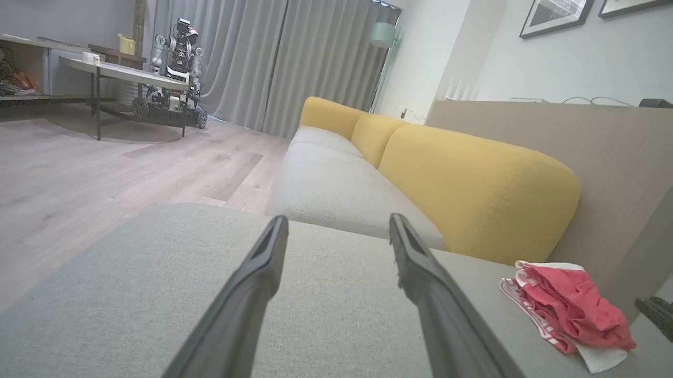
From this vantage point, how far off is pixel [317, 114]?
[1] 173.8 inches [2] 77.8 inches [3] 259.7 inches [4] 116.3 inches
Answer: [4]
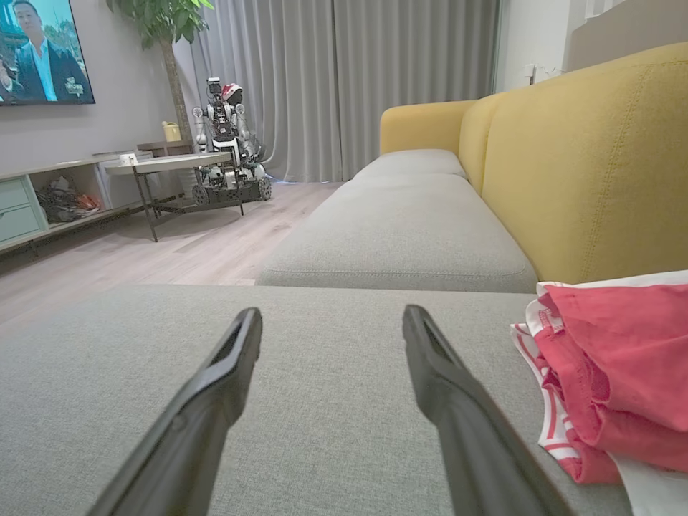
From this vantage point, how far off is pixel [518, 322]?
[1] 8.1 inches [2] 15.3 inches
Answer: [2]
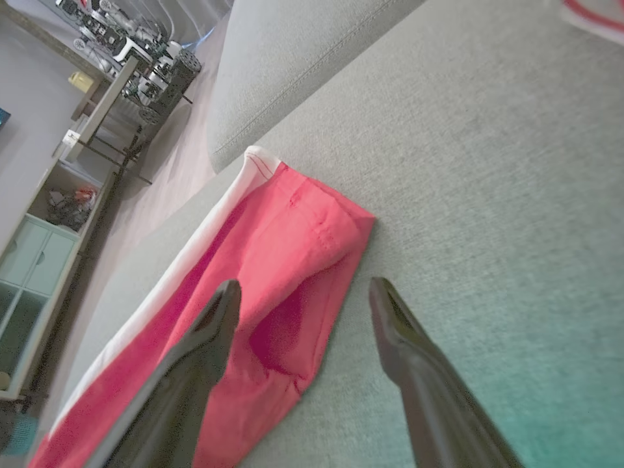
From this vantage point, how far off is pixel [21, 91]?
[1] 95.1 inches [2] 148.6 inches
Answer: [1]
